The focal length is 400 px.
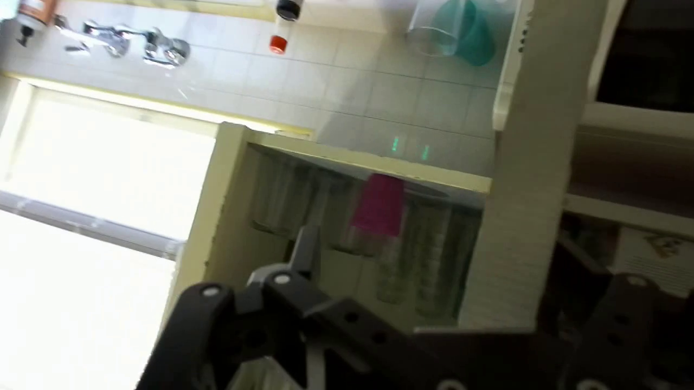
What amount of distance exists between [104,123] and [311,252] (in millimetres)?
1310

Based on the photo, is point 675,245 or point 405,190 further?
point 405,190

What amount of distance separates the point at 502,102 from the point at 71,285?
3.673ft

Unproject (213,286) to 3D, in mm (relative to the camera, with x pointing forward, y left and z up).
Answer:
(109, 37, -25)

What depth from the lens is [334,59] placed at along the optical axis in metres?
0.937

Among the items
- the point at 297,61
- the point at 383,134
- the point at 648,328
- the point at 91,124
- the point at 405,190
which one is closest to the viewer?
the point at 648,328

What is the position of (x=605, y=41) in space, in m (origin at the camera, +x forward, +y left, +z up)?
(0.471, -0.302, 0.184)

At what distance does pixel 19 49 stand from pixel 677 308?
64.44 inches

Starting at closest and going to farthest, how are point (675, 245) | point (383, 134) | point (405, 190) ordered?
point (675, 245)
point (405, 190)
point (383, 134)

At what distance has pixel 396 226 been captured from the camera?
0.662 metres

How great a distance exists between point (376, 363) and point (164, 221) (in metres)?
1.128

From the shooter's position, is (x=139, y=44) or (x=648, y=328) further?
(x=139, y=44)

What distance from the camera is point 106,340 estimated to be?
0.994 metres

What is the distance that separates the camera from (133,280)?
99.6 centimetres

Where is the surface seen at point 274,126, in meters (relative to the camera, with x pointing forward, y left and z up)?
(0.962, 0.184, 0.170)

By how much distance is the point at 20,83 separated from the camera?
1.227 meters

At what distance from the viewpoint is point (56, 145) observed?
123.7 centimetres

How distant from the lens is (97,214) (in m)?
1.136

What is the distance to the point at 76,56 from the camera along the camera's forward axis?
1.152 metres

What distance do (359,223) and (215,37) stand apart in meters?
0.693

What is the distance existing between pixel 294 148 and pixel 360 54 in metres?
0.406

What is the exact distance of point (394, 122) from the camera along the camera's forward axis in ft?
2.902

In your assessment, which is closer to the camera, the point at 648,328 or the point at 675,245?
the point at 648,328
